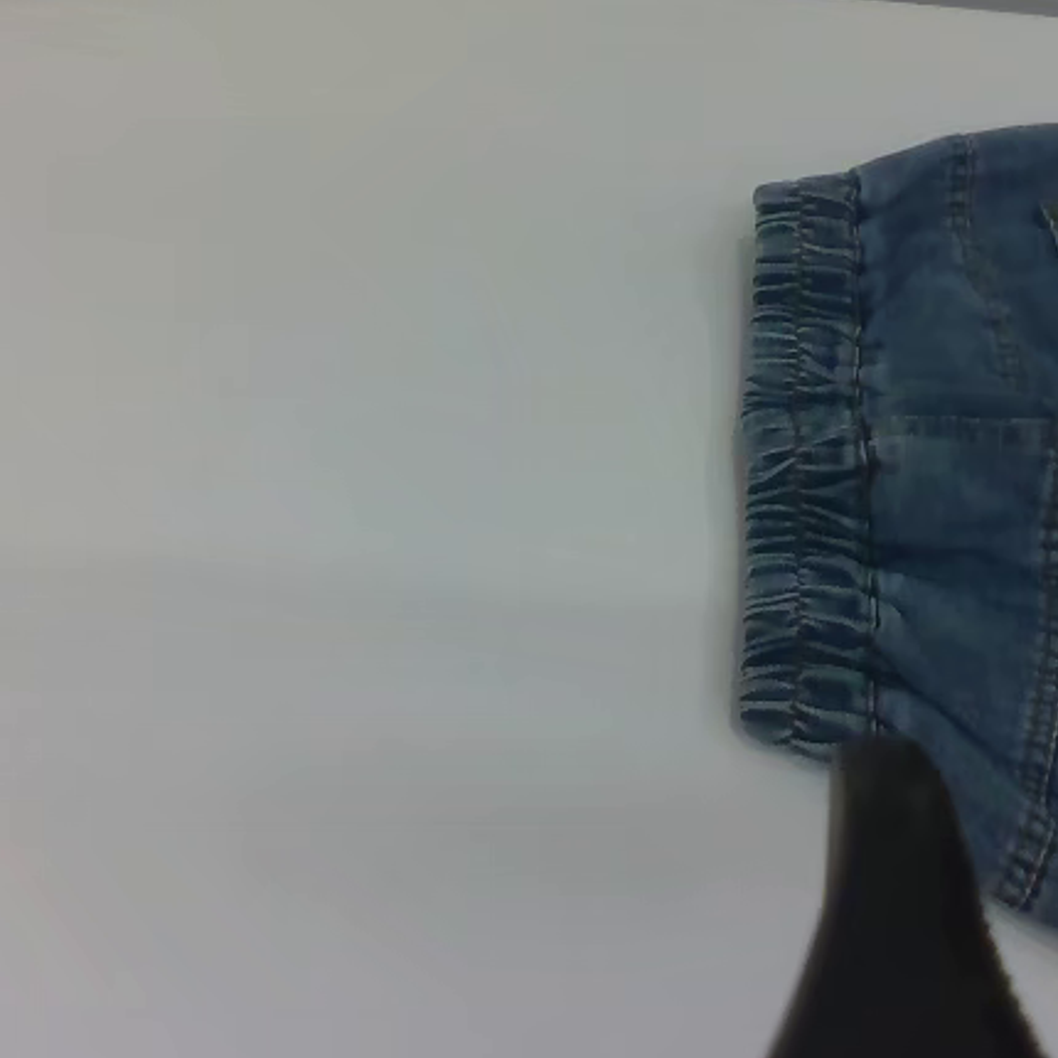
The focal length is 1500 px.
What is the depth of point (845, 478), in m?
0.517
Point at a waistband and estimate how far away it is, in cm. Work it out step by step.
Position in the image: (803, 471)
Endpoints: (746, 463), (872, 463)
Span in the image = 872 - 746 = 126 px
Real span: about 4.3 cm
Depth = focal length * real span / span in the image = 1500 * 4.3 / 126 = 51.2 cm
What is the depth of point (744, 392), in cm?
54.9
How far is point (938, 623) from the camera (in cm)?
49.4
